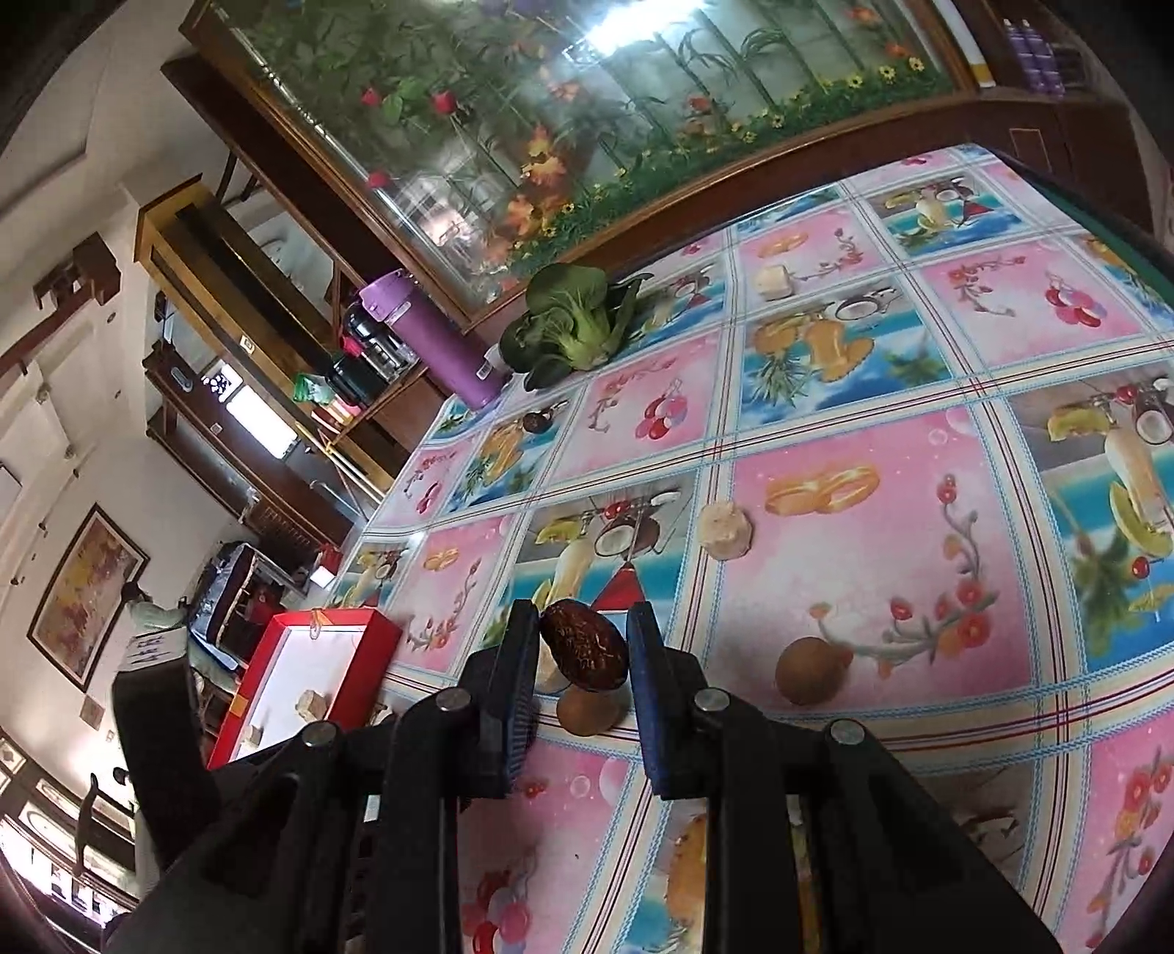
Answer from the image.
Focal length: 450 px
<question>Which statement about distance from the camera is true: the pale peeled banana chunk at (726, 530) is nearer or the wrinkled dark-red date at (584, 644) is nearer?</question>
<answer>the wrinkled dark-red date is nearer</answer>
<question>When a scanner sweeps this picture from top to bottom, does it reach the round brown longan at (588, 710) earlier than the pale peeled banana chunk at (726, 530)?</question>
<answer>no</answer>
